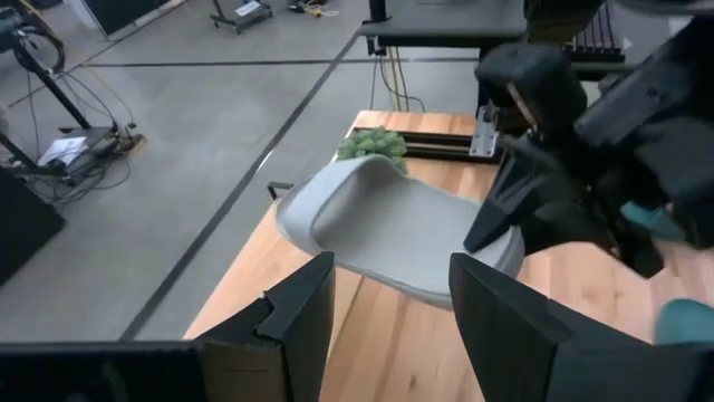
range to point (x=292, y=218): 312 millimeters
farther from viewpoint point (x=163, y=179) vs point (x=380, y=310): point (x=163, y=179)
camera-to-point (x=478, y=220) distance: 242 millimeters
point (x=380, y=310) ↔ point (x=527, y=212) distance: 417 millimeters
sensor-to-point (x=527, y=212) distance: 222 millimeters
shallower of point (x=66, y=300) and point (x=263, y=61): point (x=66, y=300)
